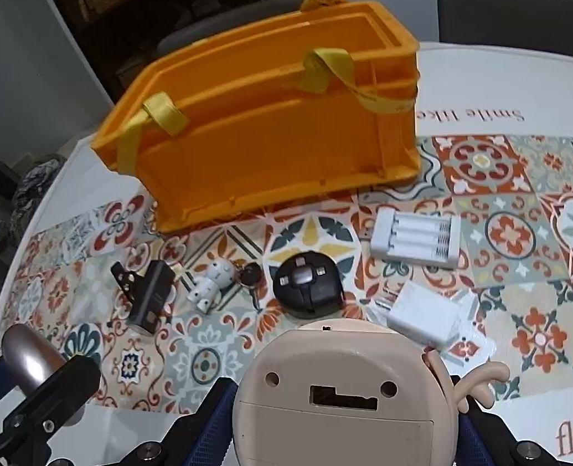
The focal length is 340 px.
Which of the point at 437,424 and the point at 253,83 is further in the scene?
the point at 253,83

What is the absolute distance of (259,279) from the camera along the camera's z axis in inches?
11.89

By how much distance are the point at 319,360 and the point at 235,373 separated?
0.196 meters

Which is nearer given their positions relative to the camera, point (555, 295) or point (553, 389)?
point (553, 389)

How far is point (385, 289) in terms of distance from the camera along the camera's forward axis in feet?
0.866

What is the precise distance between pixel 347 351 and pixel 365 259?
0.210 meters

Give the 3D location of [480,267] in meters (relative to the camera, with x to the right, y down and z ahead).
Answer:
(0.160, 0.024, 0.250)

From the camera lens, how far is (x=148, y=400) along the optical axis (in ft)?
0.875

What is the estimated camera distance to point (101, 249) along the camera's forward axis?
421mm

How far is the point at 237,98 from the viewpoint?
253mm

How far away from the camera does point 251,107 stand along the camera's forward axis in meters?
0.262

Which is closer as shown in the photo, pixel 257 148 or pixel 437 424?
pixel 437 424

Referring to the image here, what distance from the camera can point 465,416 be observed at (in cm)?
7.7

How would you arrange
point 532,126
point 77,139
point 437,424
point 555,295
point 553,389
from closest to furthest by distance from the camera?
1. point 437,424
2. point 553,389
3. point 555,295
4. point 532,126
5. point 77,139

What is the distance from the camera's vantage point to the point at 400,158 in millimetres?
317

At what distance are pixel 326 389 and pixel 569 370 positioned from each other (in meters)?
0.225

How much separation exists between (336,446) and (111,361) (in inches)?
12.26

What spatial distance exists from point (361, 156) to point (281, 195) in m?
0.087

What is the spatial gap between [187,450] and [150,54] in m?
1.376

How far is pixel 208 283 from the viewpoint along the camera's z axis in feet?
0.970

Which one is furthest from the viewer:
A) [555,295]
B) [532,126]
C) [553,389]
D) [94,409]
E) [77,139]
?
[77,139]

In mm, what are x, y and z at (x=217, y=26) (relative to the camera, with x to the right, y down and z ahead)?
(-159, -442, 624)

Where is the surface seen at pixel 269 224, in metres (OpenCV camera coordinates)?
(-0.017, -0.009, 0.345)
